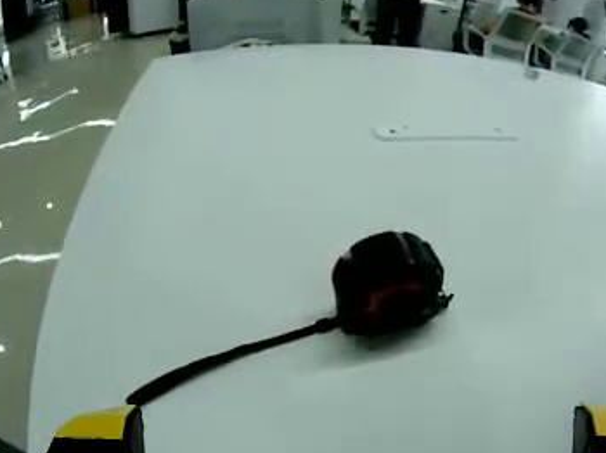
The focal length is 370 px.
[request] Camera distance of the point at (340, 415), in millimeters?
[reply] 251mm
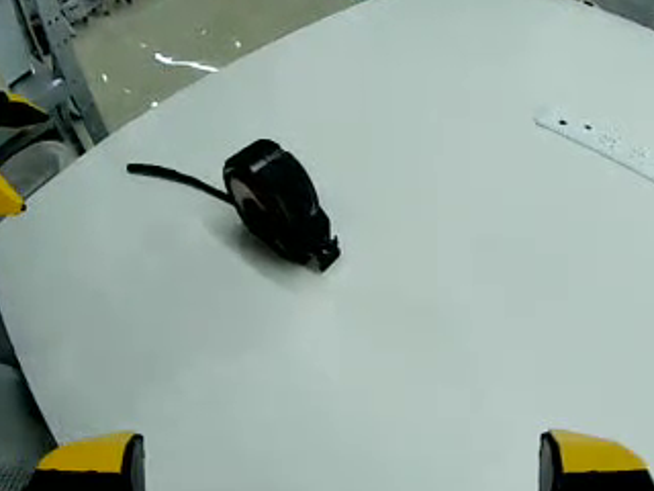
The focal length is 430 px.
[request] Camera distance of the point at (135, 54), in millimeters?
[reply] 2781mm
